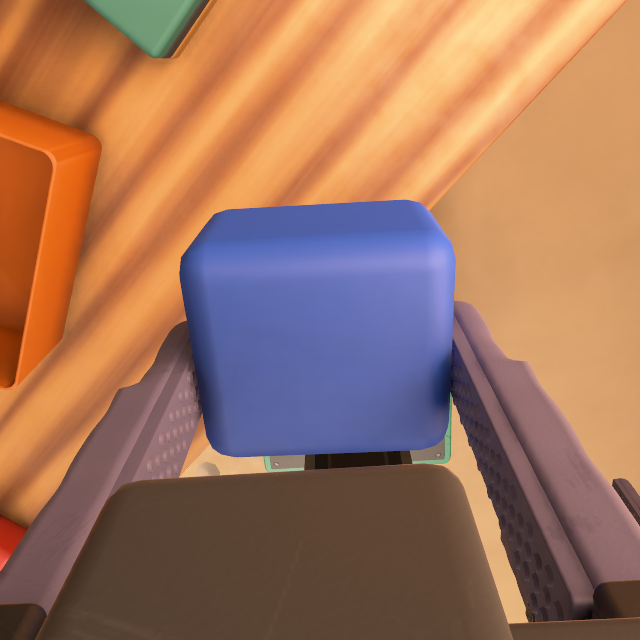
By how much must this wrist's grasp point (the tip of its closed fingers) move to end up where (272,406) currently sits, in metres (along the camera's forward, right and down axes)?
(-0.028, -0.013, 0.016)

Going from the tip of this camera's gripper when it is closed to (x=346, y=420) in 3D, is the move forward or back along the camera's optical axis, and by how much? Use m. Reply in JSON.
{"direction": "back", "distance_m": 0.027}

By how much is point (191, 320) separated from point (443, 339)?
0.195 feet

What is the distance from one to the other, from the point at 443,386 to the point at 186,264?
68 mm

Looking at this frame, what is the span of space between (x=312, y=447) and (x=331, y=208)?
0.206 ft

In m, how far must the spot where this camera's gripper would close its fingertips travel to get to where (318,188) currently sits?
0.33

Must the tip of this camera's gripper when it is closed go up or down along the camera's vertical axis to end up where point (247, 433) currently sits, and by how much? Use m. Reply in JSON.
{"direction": "down", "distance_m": 0.024}

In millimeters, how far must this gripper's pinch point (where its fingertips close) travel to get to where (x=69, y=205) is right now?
339

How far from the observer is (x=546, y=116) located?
3.770ft

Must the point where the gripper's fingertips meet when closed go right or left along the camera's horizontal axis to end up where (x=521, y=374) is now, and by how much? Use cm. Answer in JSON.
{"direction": "right", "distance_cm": 4.2}

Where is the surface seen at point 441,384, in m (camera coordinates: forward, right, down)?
(0.139, 0.030, 0.016)

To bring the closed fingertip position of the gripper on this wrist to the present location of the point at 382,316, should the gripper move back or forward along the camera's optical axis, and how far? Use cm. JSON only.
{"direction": "back", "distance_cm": 3.8}

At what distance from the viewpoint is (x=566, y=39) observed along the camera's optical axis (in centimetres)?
43.0

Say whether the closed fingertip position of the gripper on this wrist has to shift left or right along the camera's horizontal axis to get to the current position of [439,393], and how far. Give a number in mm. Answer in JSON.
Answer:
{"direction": "right", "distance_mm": 28}

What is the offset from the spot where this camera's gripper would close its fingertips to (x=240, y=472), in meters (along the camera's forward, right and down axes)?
(1.357, -0.214, 0.403)

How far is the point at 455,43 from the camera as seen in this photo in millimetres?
432

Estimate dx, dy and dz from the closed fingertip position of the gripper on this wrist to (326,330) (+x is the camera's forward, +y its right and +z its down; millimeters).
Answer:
(-37, 0, -3)

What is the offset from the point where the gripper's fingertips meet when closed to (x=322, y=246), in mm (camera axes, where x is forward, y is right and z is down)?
(-42, -1, -21)

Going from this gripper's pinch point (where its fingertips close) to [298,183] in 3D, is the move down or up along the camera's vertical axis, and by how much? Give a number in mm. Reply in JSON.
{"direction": "up", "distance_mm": 119}

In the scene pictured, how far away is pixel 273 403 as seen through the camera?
0.14 m
